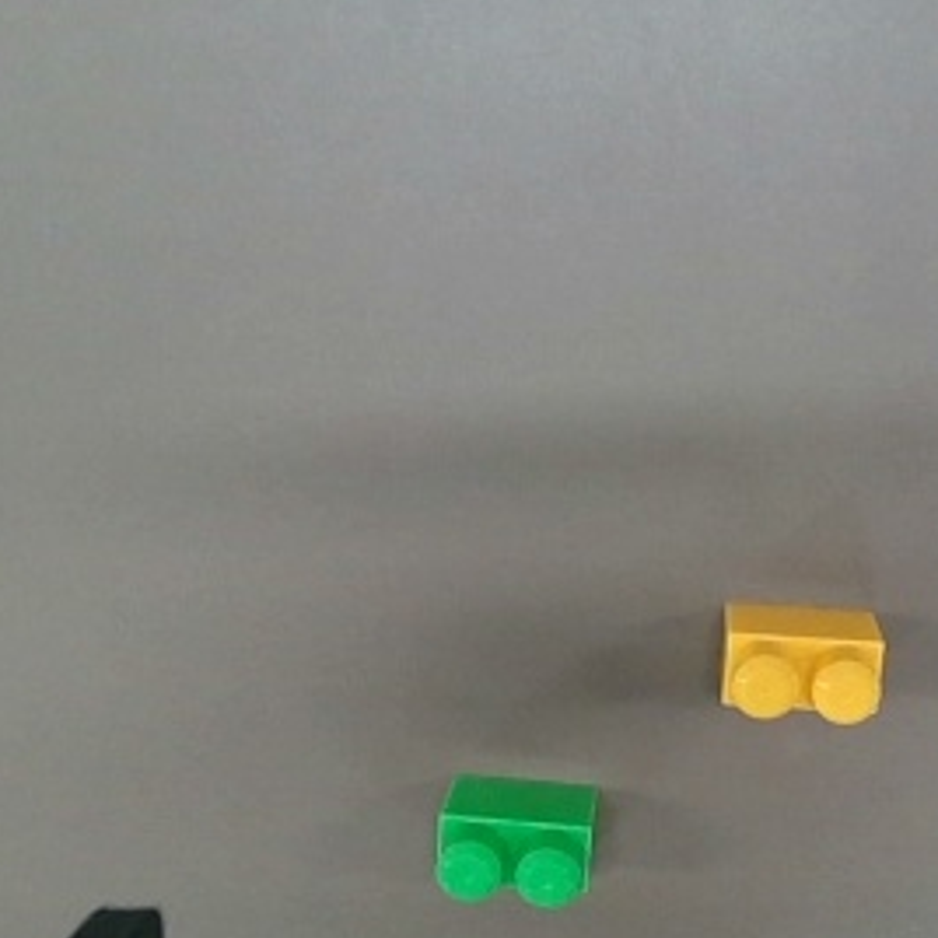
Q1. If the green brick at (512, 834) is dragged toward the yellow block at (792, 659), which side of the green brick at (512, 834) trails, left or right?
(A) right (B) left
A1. (B)

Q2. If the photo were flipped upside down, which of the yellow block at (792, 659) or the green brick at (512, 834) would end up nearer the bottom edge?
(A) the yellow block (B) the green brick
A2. (A)

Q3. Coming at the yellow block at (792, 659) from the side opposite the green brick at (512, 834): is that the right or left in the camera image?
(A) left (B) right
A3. (B)

